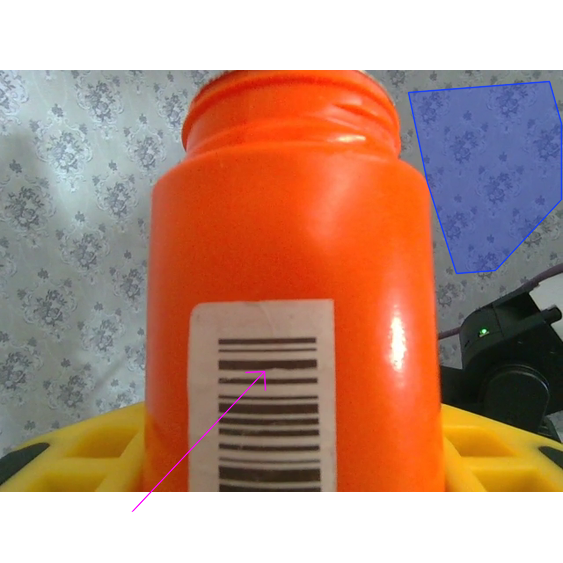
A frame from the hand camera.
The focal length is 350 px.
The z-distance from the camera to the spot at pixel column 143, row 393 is 23 inches.
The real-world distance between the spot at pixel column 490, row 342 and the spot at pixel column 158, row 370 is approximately 9 inches.
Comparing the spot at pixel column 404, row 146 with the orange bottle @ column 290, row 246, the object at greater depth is the spot at pixel column 404, row 146.
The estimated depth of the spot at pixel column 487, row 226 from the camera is 23 inches.
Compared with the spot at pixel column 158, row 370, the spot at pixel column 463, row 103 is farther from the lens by 19 inches.
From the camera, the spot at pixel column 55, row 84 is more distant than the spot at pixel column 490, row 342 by 8 inches.
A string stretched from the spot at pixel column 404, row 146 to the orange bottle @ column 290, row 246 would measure 25 inches.
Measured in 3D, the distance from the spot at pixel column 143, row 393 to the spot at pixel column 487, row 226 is 25 inches.
